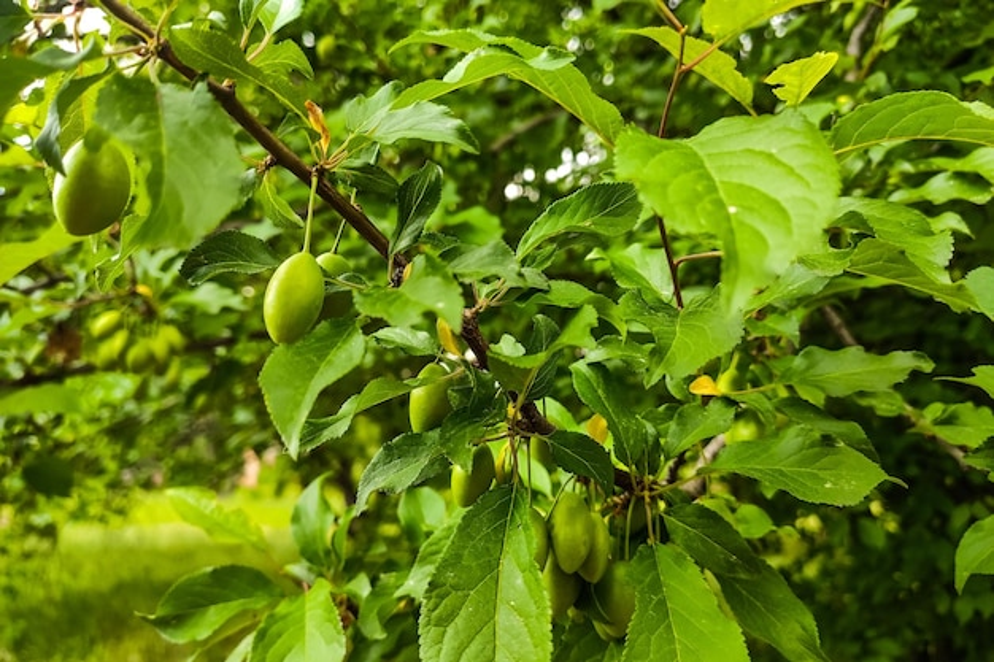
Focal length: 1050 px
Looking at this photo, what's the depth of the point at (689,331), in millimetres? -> It's 330 mm away.
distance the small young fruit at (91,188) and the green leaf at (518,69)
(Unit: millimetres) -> 124 mm
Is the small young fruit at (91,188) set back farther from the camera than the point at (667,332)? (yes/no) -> no
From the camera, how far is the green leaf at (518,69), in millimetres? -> The green leaf at (518,69) sits about 304 mm away.
